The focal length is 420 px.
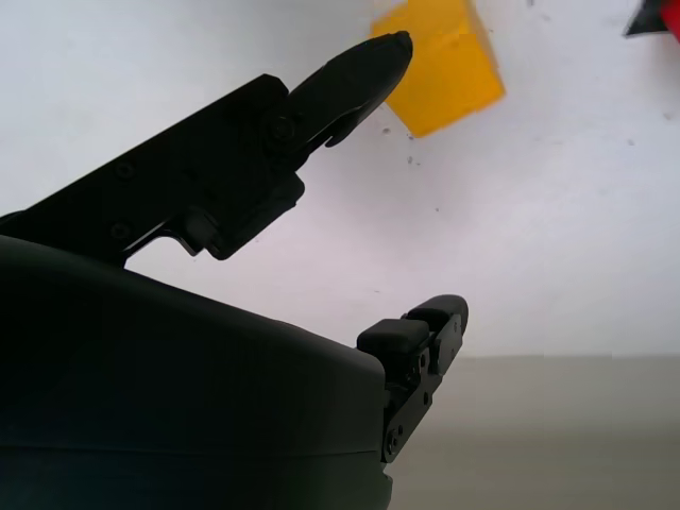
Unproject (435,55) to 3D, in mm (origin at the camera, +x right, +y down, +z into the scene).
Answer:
(37, -87, 181)

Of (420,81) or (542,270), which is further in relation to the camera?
(542,270)

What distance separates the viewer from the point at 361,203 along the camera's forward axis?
1.121 feet

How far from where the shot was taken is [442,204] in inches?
13.39

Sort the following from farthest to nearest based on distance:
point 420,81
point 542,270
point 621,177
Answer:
point 542,270
point 621,177
point 420,81

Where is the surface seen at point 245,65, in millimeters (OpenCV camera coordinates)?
(-59, -109, 237)

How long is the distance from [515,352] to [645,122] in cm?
41.7

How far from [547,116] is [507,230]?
12.5cm

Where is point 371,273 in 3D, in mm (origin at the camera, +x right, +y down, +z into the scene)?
(23, 18, 433)

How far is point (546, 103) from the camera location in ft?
0.847

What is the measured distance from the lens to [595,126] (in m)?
0.274

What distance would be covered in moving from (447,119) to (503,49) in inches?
2.36

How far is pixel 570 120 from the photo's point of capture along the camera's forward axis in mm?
270

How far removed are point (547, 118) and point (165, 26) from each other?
0.766ft

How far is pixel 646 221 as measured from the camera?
362 mm

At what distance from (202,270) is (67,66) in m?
0.227

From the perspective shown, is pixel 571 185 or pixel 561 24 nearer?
pixel 561 24

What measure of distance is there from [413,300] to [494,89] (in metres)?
0.312

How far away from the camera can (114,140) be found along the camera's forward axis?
284 millimetres

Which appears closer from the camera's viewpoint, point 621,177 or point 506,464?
point 621,177

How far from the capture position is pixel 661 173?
0.311 m

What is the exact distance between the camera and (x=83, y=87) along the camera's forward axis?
25.0 cm

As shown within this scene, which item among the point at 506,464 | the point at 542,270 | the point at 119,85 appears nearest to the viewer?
the point at 119,85
